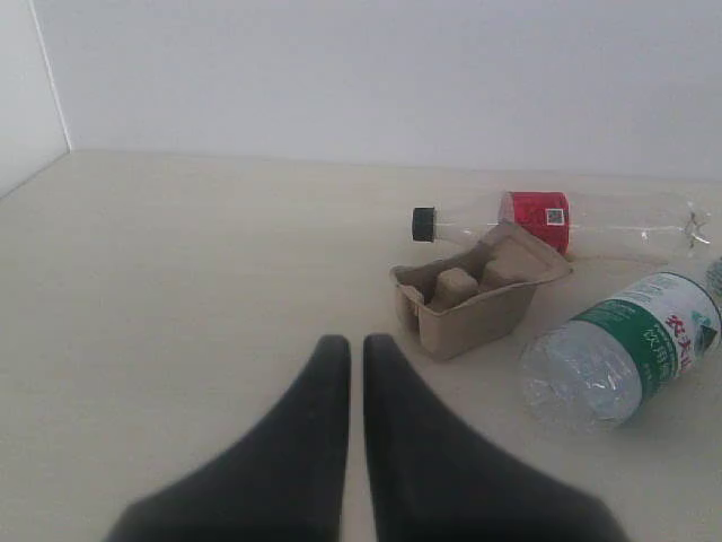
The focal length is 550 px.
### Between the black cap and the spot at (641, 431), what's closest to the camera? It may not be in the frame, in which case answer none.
The spot at (641, 431)

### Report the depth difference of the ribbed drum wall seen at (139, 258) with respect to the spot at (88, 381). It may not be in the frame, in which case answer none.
none

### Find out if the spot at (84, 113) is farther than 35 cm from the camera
Yes

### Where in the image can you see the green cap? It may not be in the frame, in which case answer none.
(715, 276)

